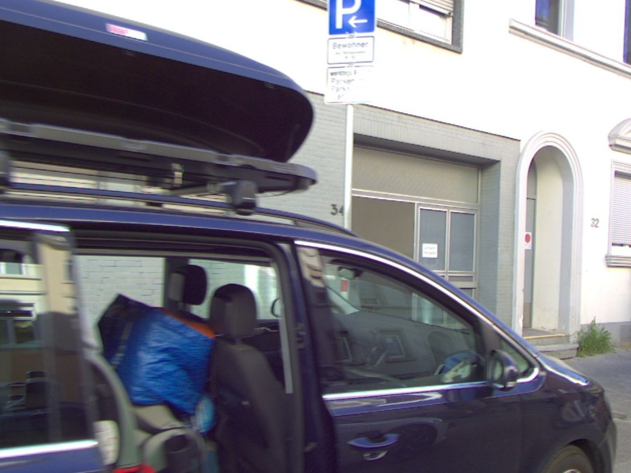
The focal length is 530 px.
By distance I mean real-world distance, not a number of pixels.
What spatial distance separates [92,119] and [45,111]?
0.19 m

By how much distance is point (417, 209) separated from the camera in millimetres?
7775

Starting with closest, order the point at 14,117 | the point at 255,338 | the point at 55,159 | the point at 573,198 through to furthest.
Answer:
the point at 55,159 → the point at 14,117 → the point at 255,338 → the point at 573,198

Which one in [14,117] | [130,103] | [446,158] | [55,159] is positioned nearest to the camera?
[55,159]

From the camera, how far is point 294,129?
2635 millimetres

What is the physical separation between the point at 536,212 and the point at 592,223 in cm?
97

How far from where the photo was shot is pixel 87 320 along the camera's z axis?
2221mm

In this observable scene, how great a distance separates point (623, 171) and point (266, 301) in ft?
34.5

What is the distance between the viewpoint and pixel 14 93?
7.29 ft

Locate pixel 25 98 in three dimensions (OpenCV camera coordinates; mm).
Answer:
(-1234, -561, 2269)

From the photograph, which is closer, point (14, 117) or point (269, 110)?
point (14, 117)

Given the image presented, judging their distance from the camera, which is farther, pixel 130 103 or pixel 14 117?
pixel 130 103

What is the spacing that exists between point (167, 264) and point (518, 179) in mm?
7609

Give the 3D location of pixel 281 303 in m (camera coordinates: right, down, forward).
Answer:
(-0.12, 0.23, 1.85)

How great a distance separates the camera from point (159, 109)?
252 centimetres

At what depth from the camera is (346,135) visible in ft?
14.9

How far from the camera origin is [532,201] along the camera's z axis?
967 cm

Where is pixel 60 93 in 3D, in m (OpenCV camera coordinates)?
(-1.07, -0.58, 2.25)

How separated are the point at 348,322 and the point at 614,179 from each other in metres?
8.61

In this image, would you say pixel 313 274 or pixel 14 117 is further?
pixel 14 117

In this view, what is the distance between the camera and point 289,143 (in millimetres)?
2623

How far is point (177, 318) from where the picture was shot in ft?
8.57

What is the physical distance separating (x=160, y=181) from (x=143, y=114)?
84 centimetres
